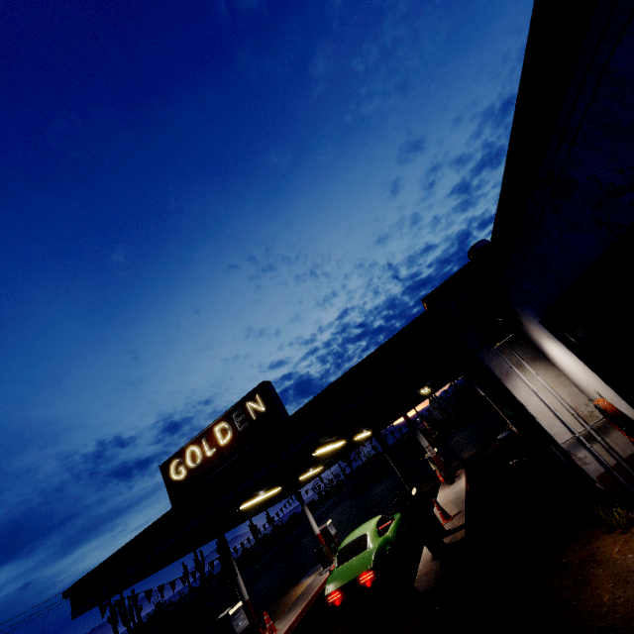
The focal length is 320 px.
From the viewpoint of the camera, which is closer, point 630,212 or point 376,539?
point 630,212

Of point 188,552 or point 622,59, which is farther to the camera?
point 188,552

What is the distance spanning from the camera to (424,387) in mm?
14523

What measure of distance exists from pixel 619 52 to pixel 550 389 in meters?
5.70

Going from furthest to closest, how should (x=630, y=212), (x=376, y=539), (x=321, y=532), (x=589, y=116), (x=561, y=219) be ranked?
(x=321, y=532) → (x=376, y=539) → (x=561, y=219) → (x=630, y=212) → (x=589, y=116)

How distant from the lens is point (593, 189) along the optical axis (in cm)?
230

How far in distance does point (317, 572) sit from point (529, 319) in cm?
1843

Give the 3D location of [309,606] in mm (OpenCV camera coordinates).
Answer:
(-287, 11176, 12227)

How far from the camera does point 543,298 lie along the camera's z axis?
4.30m

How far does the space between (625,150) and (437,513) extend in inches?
525

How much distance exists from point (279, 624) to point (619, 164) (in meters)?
16.1

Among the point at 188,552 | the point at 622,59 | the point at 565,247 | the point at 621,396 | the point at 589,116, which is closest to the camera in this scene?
the point at 622,59

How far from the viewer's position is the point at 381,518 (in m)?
11.1

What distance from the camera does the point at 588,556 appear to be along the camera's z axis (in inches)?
200

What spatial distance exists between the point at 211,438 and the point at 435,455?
1061cm

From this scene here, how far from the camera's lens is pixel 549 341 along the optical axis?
207 inches

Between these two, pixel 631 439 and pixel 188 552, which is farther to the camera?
pixel 188 552

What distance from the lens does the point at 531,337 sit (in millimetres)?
5902

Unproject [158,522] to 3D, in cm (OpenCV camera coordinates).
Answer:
(-434, 565, 871)

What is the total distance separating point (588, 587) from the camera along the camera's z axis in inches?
177

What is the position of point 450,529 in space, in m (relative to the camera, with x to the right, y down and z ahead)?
(3.98, 6.35, 9.48)

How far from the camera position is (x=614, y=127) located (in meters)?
1.86

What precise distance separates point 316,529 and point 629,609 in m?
15.5
